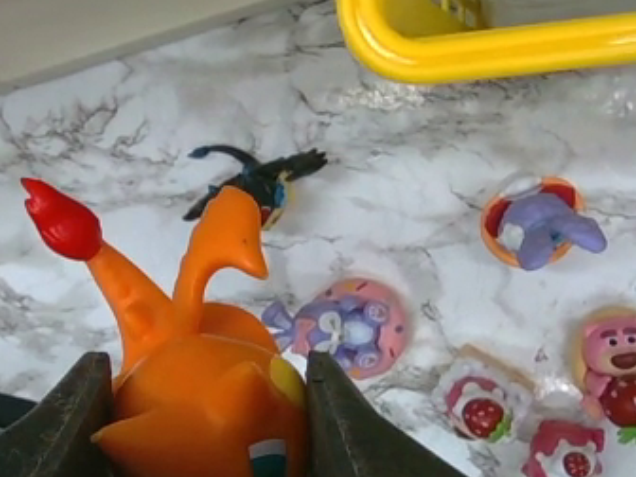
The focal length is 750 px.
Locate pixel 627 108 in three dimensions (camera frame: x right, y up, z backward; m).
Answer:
(0.170, 0.071, -0.431)

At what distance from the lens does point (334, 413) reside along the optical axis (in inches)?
4.19

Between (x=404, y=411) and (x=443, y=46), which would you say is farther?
(x=404, y=411)

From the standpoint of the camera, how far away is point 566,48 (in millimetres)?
206

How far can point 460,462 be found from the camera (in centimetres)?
47.0

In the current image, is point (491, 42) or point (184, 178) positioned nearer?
point (491, 42)

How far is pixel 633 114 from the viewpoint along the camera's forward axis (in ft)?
1.413

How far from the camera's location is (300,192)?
1.570 ft

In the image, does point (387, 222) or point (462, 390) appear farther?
point (387, 222)

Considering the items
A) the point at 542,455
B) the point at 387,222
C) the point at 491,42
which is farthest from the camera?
the point at 387,222

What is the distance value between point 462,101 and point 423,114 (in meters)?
0.024

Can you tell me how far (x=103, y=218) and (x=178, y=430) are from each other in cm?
42.1

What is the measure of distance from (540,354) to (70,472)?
0.399 meters

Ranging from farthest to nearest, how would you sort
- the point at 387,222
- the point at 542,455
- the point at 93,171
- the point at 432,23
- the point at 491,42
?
1. the point at 93,171
2. the point at 387,222
3. the point at 542,455
4. the point at 432,23
5. the point at 491,42

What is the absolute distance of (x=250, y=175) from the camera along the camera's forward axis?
435mm

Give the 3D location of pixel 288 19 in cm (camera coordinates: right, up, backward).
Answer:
(-1.9, 13.6, -47.0)

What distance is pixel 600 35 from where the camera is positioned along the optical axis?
0.204 metres

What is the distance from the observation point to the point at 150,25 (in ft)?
1.526

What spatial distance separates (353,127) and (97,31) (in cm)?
17.6

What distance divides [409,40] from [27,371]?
1.428 ft

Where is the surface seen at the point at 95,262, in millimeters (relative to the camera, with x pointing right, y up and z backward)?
(-52, -5, -168)

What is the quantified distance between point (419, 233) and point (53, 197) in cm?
32.5

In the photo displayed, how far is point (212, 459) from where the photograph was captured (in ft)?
0.376
